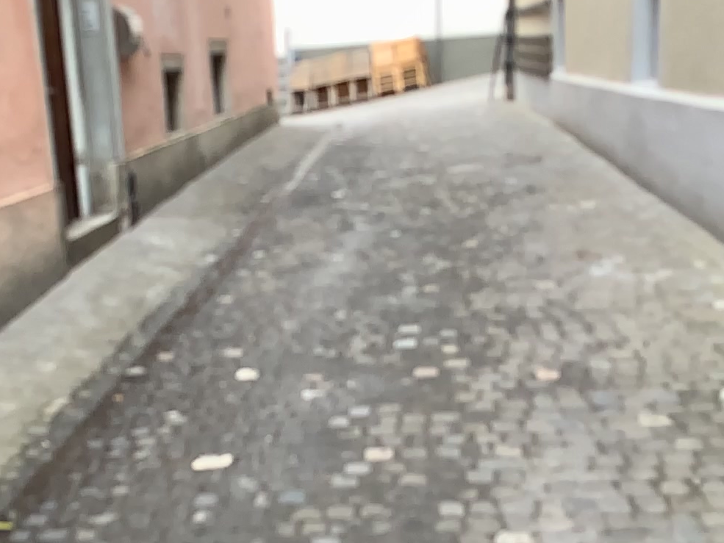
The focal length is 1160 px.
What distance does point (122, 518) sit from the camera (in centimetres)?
340

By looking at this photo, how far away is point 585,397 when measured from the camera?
13.7ft

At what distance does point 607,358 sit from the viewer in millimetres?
4566

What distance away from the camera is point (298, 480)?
361cm

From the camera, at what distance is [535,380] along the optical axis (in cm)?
438

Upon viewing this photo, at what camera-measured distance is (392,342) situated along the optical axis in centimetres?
497

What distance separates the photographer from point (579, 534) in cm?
317

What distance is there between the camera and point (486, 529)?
3.22 meters

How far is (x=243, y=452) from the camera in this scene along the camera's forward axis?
3.86m
